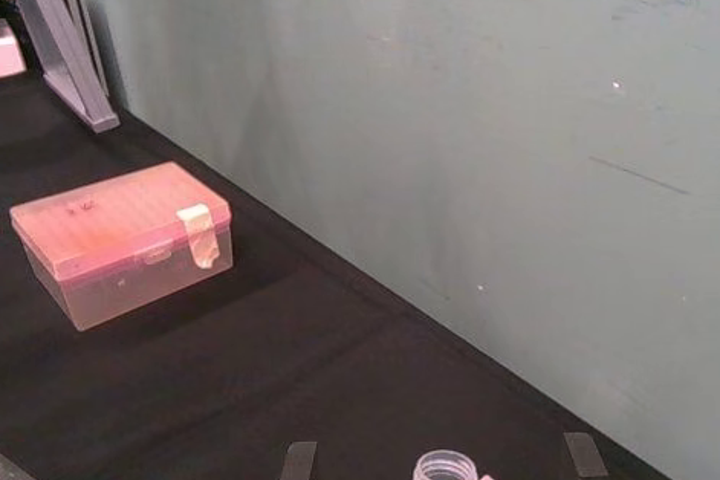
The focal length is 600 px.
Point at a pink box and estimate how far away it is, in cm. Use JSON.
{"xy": [123, 242], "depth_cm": 36.5}
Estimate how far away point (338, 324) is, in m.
0.394
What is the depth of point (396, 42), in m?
0.810
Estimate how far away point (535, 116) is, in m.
0.703
